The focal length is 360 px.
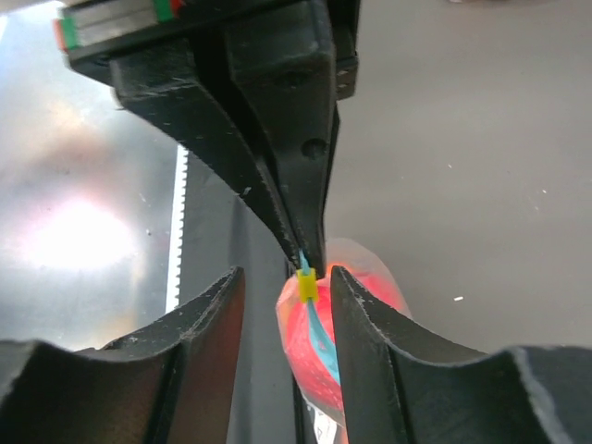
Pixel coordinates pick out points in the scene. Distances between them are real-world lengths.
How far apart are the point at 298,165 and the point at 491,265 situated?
291mm

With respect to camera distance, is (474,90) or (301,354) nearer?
(301,354)

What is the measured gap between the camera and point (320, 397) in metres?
0.191

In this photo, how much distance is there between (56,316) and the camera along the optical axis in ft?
1.279

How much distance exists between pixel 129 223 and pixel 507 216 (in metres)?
0.407

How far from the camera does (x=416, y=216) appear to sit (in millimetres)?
370

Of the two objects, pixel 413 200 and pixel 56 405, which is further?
pixel 413 200

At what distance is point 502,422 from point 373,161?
0.385 meters

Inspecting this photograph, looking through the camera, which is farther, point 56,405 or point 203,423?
point 203,423

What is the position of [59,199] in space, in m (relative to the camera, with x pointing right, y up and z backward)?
(-0.298, 0.033, -0.452)

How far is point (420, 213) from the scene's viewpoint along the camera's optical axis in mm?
371

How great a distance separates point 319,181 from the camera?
12.8cm

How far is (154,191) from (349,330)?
0.385 meters

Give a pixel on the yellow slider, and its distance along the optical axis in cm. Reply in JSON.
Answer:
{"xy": [306, 288], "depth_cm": 16.0}

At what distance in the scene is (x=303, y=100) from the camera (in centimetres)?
9.2

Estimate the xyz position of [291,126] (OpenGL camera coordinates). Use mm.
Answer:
(-1, 28, -103)

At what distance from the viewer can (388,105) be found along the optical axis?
0.428 meters

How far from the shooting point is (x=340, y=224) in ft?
1.250
